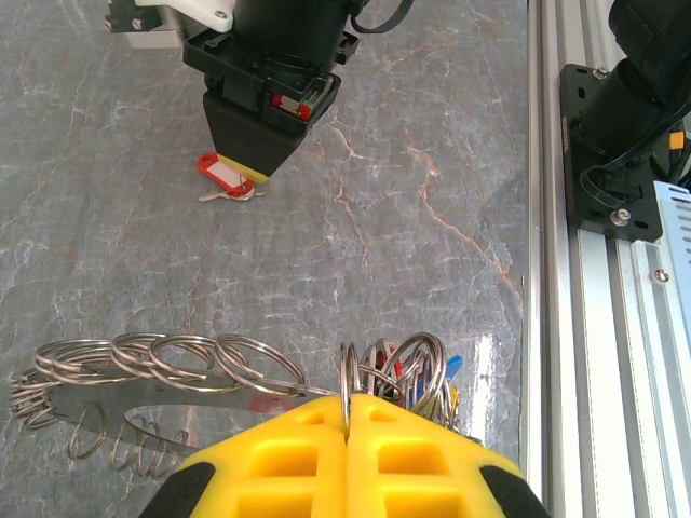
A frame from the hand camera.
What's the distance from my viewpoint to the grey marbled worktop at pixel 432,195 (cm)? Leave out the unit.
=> 32.4
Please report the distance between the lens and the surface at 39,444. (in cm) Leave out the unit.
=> 21.6
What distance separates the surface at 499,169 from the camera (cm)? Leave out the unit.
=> 34.5
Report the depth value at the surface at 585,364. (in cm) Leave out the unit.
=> 27.0
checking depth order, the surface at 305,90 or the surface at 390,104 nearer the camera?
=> surface at 305,90
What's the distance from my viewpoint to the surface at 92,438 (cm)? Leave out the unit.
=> 21.9
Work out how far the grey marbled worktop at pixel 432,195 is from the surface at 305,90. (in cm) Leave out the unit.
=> 15.1
